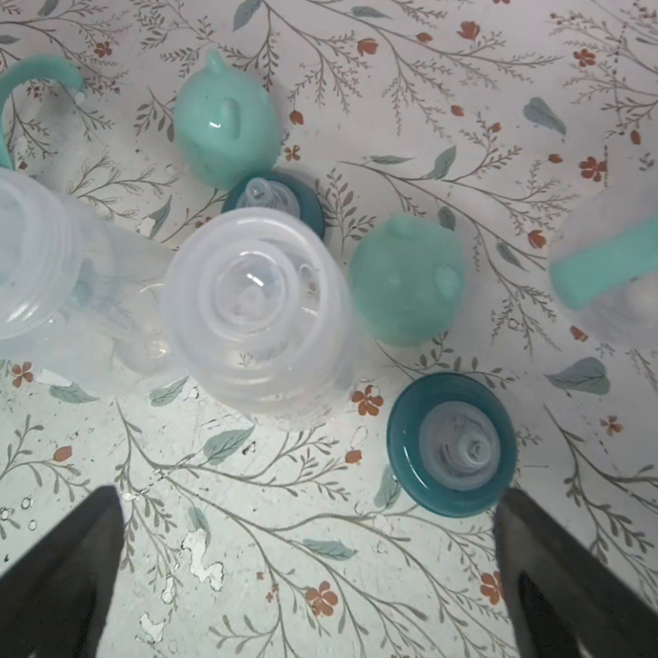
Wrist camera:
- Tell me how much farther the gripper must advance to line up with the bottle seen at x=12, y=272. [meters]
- 0.050 meters
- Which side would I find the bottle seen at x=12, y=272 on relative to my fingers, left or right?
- left
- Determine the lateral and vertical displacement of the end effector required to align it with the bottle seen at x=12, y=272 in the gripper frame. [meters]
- 0.090 meters to the left / 0.033 meters up
